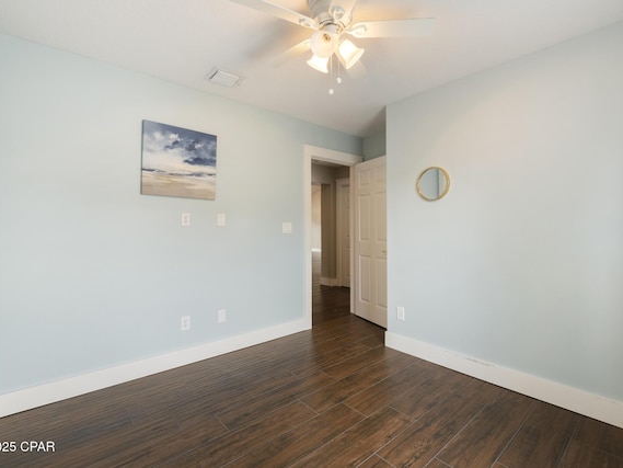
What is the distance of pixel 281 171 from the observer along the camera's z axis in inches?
128

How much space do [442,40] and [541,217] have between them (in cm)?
139

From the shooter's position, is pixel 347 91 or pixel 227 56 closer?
pixel 227 56

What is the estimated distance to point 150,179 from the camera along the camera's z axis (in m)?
2.44

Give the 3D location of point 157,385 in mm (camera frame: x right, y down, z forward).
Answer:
(-1174, 1158, 2286)

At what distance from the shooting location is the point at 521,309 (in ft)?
6.74

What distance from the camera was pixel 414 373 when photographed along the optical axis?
2.36 m

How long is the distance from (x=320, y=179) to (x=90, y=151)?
4248 mm

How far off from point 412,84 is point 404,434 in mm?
2634

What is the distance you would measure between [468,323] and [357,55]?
2.17 meters

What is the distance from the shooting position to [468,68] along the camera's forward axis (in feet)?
7.27

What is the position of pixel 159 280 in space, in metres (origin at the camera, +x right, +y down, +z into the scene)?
(-1.27, 0.39, 2.51)

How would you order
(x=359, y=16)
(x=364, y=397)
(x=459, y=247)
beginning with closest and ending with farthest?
(x=359, y=16) < (x=364, y=397) < (x=459, y=247)

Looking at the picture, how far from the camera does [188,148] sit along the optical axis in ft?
8.62

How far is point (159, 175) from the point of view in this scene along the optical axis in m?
2.48

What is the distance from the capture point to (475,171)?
2.30m

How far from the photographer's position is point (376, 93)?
2.67 meters

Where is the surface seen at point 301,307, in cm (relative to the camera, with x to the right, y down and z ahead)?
(-10, 86, 339)

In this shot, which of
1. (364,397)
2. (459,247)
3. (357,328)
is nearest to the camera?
(364,397)

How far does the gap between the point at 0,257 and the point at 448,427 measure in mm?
2986

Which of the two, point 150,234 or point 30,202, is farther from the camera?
point 150,234

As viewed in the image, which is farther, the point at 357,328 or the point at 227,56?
the point at 357,328

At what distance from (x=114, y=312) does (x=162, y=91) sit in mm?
1839
